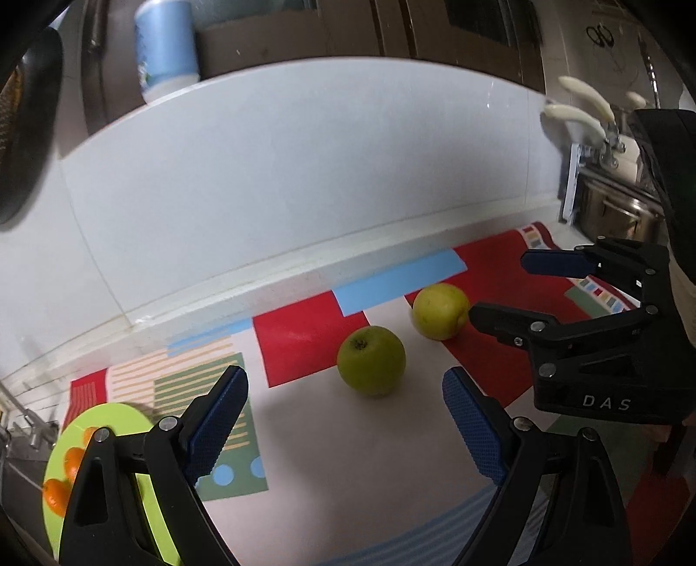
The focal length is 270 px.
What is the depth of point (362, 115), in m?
0.21
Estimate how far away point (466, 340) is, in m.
0.22
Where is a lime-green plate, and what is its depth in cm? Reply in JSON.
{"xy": [131, 417], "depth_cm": 16.2}
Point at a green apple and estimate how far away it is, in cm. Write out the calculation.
Pixel: (370, 362)
Opposite edges: (360, 393), (382, 327)
Size in pixels = sqrt((382 - 360)^2 + (393 - 327)^2) = 70 px
Physical size ≈ 4.8 cm
Distance = focal length * physical size / size in pixels = 270 * 4.8 / 70 = 18.5 cm
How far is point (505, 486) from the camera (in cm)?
4.5
